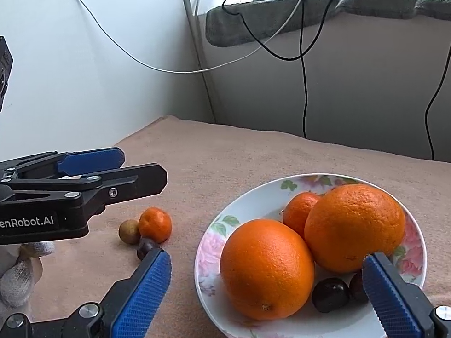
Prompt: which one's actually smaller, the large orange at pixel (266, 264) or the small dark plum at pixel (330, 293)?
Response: small dark plum

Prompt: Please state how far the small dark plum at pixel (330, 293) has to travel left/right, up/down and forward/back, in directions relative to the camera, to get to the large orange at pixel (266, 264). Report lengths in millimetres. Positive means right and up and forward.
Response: (-44, 28, -17)

